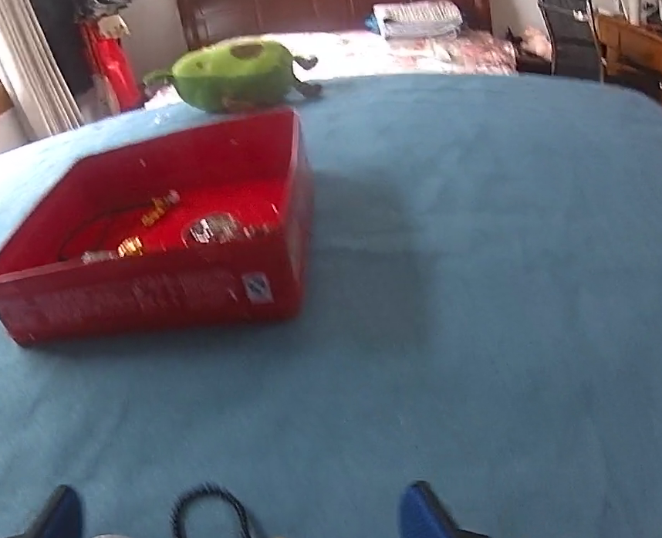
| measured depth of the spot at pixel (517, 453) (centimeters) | 22 |
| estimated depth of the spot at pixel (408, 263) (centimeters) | 34 |
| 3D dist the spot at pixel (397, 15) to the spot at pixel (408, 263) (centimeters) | 226 |
